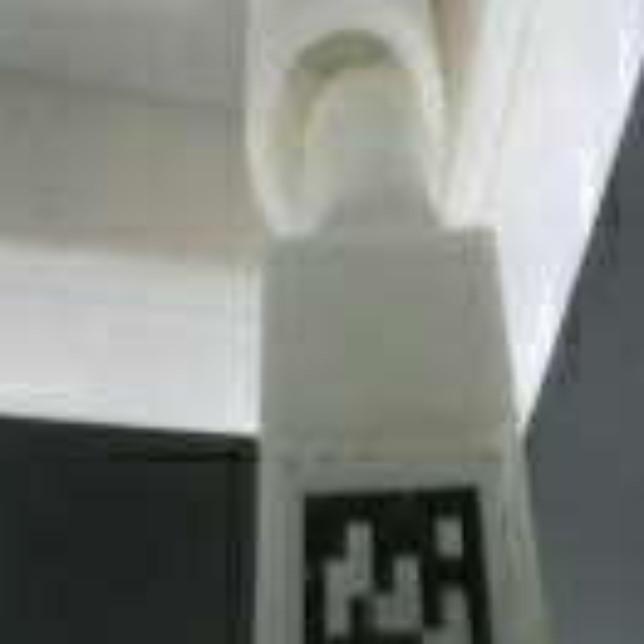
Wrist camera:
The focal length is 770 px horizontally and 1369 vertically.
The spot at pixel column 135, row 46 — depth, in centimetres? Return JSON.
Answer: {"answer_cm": 15.3}
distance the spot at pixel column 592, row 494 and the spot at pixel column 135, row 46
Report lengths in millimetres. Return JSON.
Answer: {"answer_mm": 148}
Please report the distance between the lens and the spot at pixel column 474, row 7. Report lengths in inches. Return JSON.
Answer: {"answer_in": 4.9}
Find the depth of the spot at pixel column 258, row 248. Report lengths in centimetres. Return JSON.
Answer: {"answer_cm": 14.6}
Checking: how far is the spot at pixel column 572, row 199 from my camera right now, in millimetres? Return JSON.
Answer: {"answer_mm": 139}
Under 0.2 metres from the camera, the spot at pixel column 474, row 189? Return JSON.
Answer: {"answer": true}
